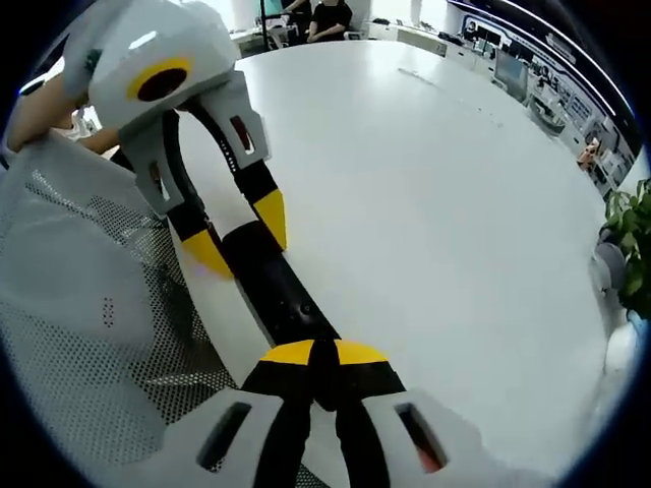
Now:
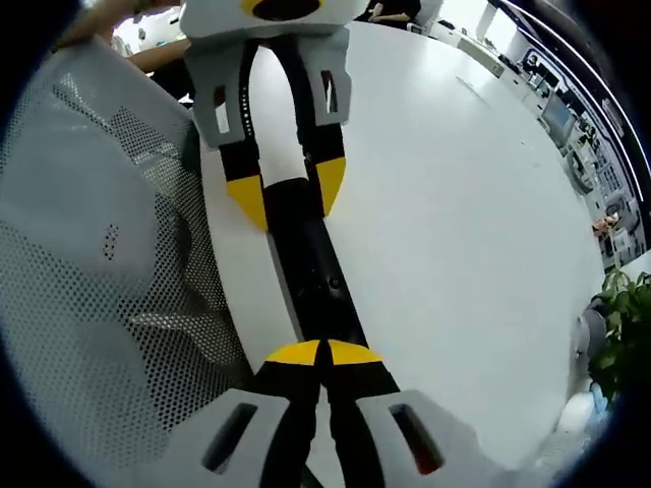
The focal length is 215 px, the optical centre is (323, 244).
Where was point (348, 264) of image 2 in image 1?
[317, 290]
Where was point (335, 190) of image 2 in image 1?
[281, 223]
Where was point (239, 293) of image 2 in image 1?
[221, 339]
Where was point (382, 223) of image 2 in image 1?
[346, 239]
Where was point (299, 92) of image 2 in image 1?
[221, 137]
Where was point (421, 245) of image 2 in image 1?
[393, 250]
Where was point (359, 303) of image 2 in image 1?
[337, 326]
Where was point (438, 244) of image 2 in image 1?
[413, 243]
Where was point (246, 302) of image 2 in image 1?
[229, 346]
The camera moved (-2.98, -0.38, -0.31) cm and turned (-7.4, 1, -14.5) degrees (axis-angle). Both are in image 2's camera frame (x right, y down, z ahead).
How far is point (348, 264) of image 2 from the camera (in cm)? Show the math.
Match in image 1: (317, 290)
Lens distortion: small
With the camera's turn undone = (317, 290) rotated by (7.4, -1, 14.5) degrees = (306, 259)
Disparity in x = 306 - 348 = -42 px
Pixels from centre = 306 - 323 = -17 px
Depth = (focal length × move right - pixels from centre × move ahead) / disparity = (215 × (-2.98) - (-17) × (-0.31)) / (-42) = (-640.7 - 5.27) / (-42) = -645.97 / (-42) = 15.4 cm
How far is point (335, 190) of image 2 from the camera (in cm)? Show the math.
Match in image 1: (281, 223)
Lens distortion: small
With the camera's turn undone = (281, 223) rotated by (7.4, -1, 14.5) degrees = (286, 184)
Disparity in x = 286 - 335 = -49 px
Pixels from centre = 286 - 323 = -37 px
Depth = (focal length × move right - pixels from centre × move ahead) / disparity = (215 × (-2.98) - (-37) × (-0.31)) / (-49) = (-640.7 - 11.47) / (-49) = -652.17 / (-49) = 13.3 cm
